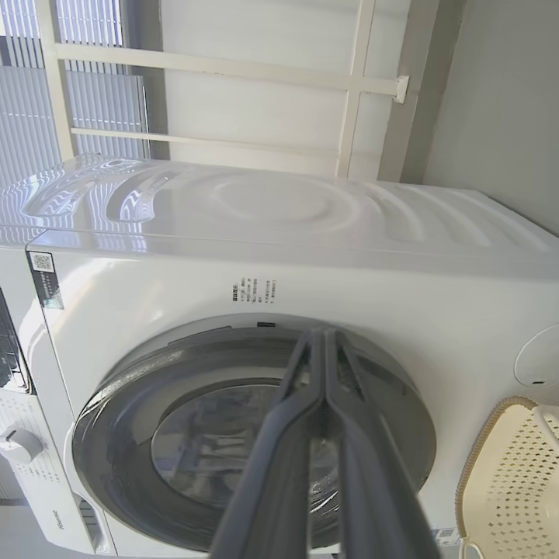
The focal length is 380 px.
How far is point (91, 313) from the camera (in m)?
0.404
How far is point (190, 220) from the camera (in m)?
0.443
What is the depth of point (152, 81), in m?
1.054
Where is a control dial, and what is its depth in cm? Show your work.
Position in the image: (18, 445)
Edges: (7, 428), (31, 460)
Apparent size = √((31 - 7)² + (460 - 428)²) = 40 px
Real size ≈ 5.2 cm
Depth = focal length × real size / apparent size = 380 × 5.2 / 40 = 49.4 cm
